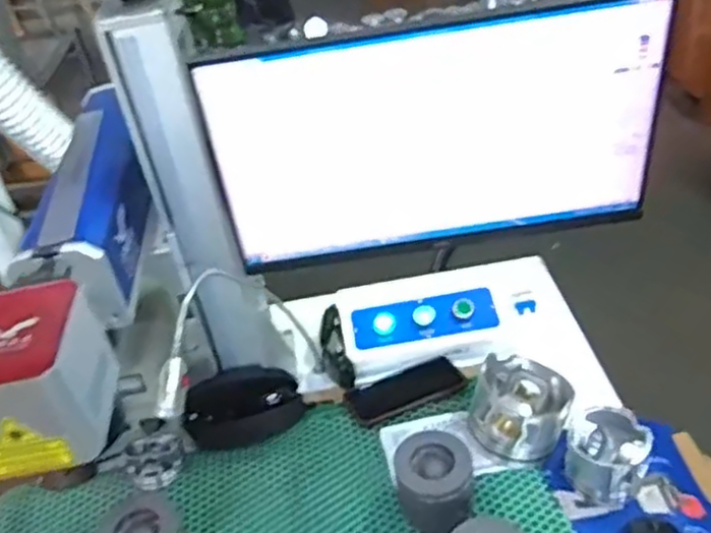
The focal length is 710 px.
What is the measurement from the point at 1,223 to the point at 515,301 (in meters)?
0.766

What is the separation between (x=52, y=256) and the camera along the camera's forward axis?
0.684m

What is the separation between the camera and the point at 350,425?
0.962 meters

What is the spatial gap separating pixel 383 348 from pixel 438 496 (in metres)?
0.314

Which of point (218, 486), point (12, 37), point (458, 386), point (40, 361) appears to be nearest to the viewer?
point (40, 361)

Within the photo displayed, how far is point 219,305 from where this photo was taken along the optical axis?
1002 mm

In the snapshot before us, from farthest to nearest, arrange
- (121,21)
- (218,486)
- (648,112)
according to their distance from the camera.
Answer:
(218,486)
(648,112)
(121,21)

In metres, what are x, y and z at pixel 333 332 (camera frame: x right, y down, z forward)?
(-0.036, 0.104, 1.128)

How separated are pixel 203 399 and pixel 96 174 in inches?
13.26

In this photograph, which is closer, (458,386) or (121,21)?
(121,21)

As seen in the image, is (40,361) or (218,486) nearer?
(40,361)

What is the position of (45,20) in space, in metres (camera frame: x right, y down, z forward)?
(-1.145, -0.906, 2.598)

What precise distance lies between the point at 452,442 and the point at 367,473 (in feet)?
0.446

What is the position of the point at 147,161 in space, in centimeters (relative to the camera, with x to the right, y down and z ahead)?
(-24.0, -12.2, 81.8)

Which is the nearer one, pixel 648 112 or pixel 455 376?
pixel 648 112

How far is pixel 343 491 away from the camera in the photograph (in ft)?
2.879

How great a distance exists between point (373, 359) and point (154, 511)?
412 millimetres

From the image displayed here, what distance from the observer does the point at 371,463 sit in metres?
0.908

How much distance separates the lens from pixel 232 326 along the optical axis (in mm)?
1022

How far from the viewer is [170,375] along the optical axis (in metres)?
0.740

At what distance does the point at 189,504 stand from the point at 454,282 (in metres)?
0.541

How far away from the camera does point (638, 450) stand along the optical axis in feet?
2.697

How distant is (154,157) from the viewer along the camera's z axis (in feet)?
2.652
